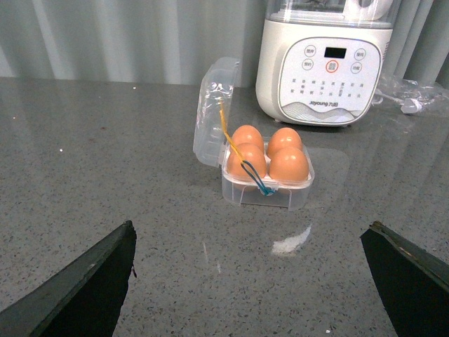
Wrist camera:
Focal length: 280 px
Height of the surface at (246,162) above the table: 2 in
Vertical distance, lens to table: 8 in
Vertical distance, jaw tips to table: 5 in
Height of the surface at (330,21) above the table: 7 in
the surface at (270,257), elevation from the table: 0 in
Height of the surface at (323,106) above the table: 2 in
